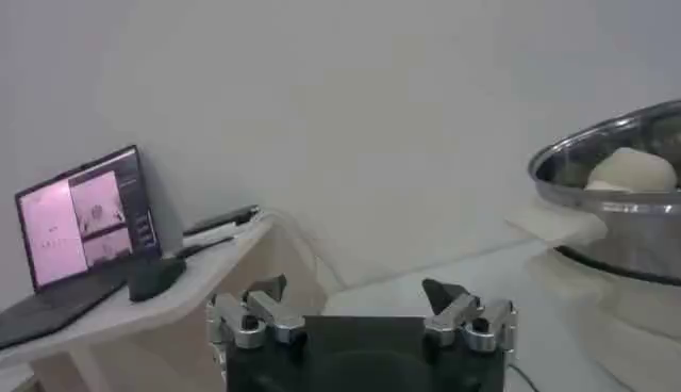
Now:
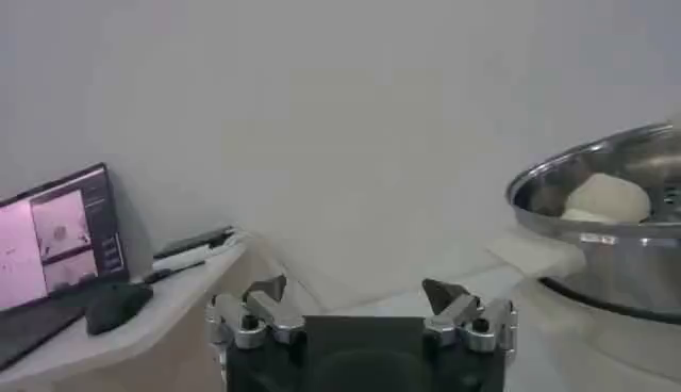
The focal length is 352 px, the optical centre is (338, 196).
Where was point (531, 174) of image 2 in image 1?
[554, 149]
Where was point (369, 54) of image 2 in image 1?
[391, 33]
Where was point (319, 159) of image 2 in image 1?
[341, 138]
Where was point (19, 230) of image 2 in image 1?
[60, 209]
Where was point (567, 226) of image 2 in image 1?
[590, 196]
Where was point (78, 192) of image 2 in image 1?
[112, 173]
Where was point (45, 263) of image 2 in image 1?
[84, 239]
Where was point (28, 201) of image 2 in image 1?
[66, 182]
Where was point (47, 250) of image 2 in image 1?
[85, 228]
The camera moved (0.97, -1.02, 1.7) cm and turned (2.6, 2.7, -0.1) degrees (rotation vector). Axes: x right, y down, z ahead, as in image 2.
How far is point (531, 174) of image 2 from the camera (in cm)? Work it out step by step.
Same point in image 1: (554, 149)
Lens distortion: small
Without the rotation = (554, 149) rotated by (-2.6, -2.7, 0.1) degrees = (531, 167)
Shift in y = 167 - 174 = -7 px, too small to triangulate
Depth ≈ 41.9 cm
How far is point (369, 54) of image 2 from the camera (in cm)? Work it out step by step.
Same point in image 1: (391, 33)
Lens distortion: small
Without the rotation = (391, 33) rotated by (-2.6, -2.7, 0.1) degrees = (374, 53)
Shift in x = 374 - 369 = 5 px, too small to triangulate
Depth ≈ 63.5 cm
